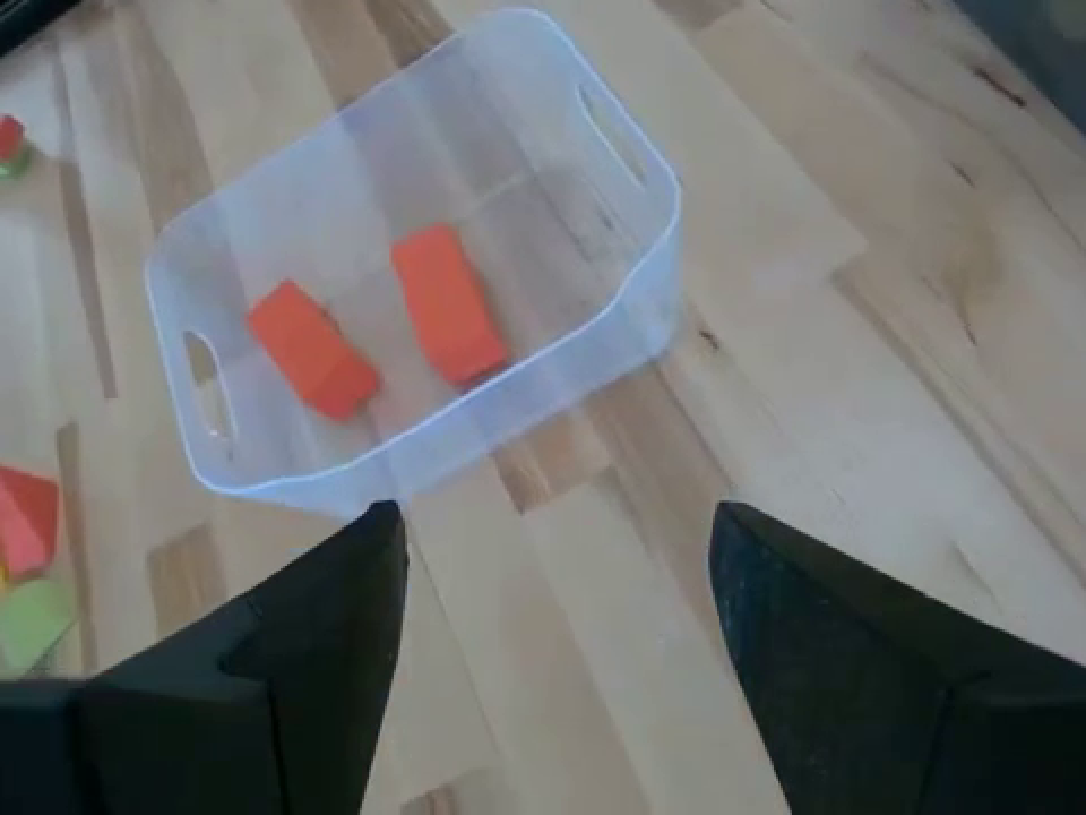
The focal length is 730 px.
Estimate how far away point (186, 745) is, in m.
0.047
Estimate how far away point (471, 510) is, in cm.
30.8
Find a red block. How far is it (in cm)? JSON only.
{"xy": [3, 496], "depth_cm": 36.6}
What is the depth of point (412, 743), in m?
0.281
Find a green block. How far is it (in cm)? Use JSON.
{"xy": [35, 614], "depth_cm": 35.1}
